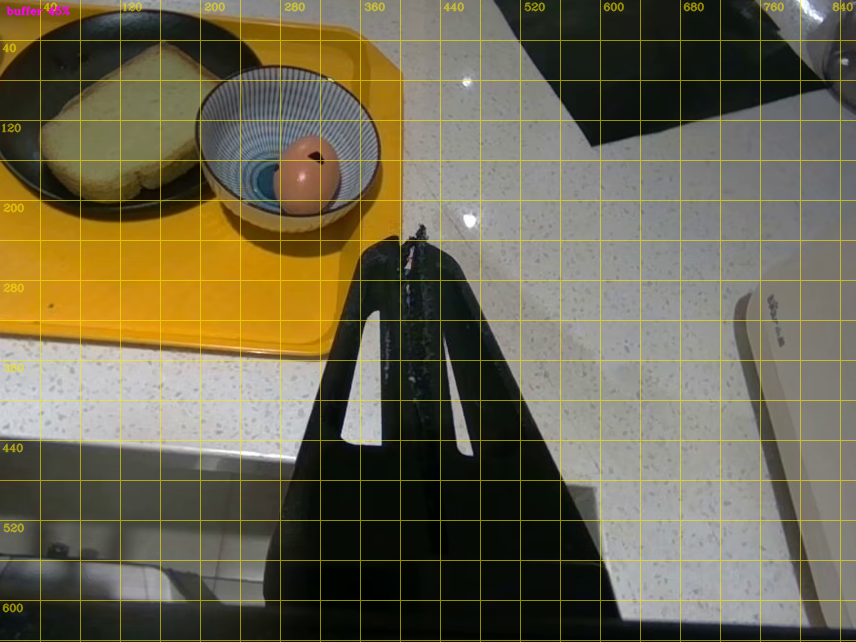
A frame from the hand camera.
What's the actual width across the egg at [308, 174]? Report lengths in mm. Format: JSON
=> {"answer_mm": 38}
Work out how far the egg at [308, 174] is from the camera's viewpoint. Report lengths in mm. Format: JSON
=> {"answer_mm": 363}
